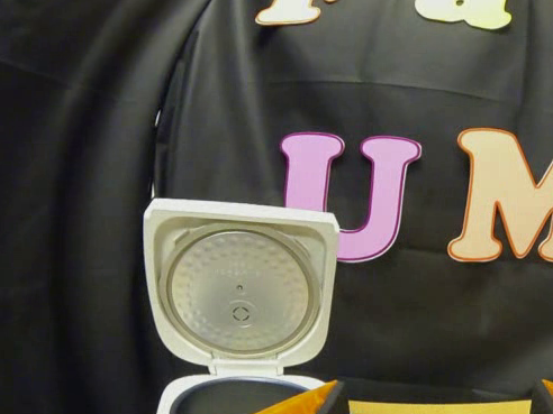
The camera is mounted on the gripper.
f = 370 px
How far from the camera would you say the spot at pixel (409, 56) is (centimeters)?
68.7 cm.
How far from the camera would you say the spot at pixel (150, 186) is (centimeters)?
80.0 cm.
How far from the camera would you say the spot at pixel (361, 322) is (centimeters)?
72.1 cm.
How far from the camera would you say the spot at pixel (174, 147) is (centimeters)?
80.1 cm.
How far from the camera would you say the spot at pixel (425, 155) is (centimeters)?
66.6 cm.
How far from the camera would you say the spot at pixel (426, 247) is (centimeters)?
66.6 cm.
